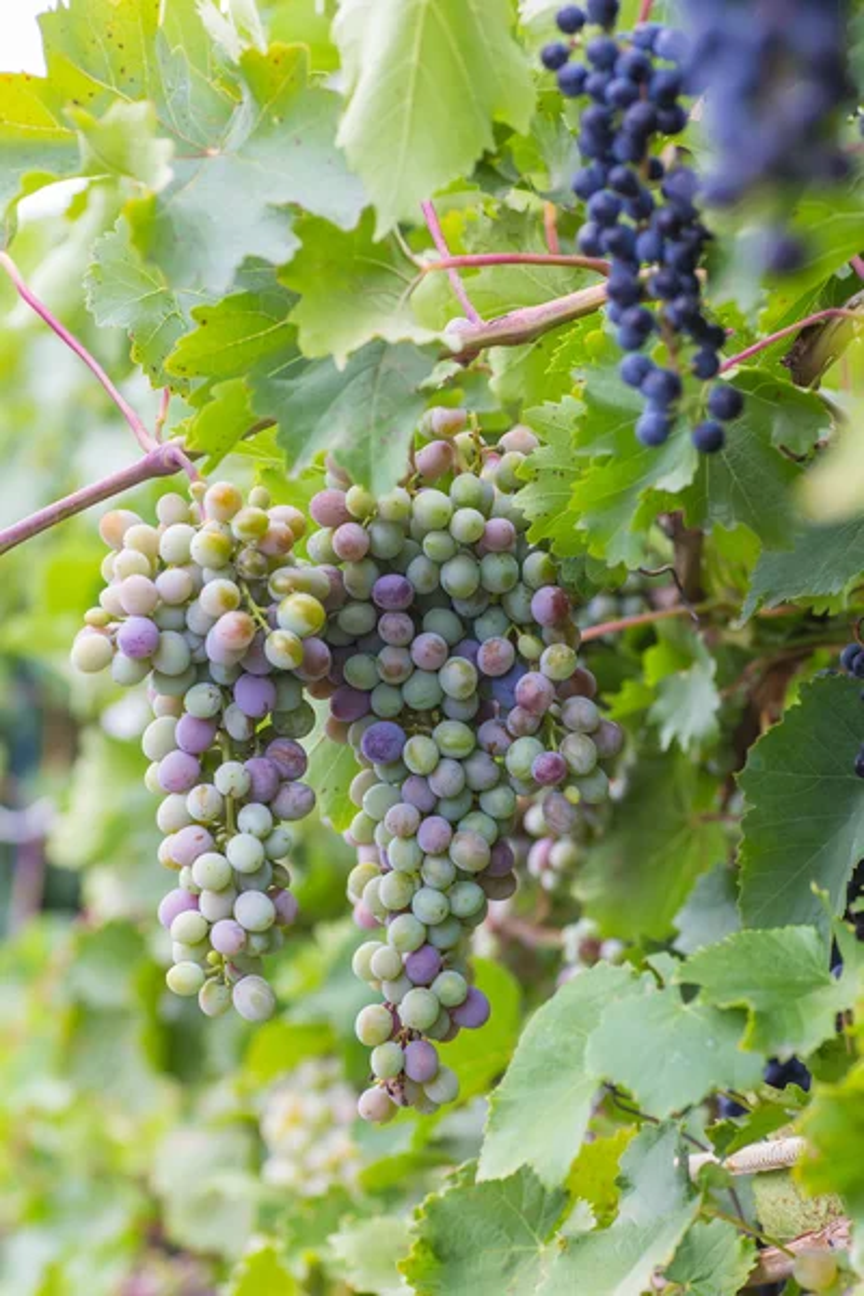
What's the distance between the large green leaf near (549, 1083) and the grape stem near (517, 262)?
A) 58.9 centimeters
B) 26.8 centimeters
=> B
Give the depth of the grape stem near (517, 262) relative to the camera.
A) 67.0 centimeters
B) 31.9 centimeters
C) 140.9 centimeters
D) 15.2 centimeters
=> A
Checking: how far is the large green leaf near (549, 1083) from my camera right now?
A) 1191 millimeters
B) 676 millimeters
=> B
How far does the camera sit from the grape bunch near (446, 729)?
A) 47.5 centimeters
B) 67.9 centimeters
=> B
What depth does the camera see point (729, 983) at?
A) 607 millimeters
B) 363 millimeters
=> A
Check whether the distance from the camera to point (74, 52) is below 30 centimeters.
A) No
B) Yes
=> A
